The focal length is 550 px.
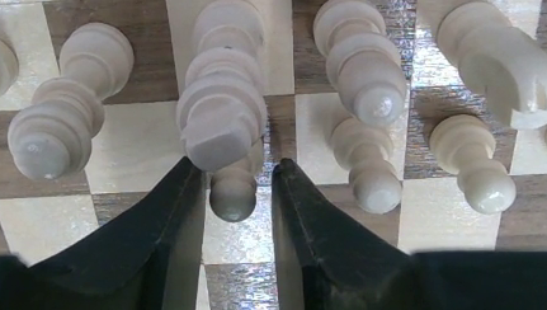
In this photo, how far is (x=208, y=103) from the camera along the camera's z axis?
97 mm

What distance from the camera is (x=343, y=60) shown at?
0.113 metres

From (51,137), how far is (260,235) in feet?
0.291

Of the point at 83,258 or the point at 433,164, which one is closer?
the point at 83,258

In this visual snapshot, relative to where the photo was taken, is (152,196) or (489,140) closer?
(152,196)

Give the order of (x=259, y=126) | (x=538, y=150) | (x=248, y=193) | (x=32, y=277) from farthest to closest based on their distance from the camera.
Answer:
(x=538, y=150), (x=248, y=193), (x=259, y=126), (x=32, y=277)

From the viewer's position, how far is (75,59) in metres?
0.123

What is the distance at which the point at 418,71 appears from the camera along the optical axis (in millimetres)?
144

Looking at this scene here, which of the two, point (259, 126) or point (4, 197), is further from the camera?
point (4, 197)

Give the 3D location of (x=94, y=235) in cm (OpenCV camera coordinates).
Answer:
(-3.0, 1.3, 9.1)

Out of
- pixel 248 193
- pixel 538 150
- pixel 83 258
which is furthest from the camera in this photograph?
pixel 538 150

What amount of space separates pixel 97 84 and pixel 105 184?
0.046 m

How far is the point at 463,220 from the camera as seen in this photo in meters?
0.173

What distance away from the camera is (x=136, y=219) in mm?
98

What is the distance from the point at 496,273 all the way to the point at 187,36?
11.3 cm

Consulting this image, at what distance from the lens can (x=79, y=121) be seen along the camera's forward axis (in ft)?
0.332

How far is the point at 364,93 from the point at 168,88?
0.062 meters

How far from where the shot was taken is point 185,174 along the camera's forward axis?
0.407ft

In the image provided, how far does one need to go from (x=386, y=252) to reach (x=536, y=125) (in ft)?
0.162

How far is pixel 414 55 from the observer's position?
14.1 cm

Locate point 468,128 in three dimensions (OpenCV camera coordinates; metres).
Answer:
(0.051, -0.007, 0.146)

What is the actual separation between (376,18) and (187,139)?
5.9 cm

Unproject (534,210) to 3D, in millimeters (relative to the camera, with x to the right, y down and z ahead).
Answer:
(79, 16, 171)
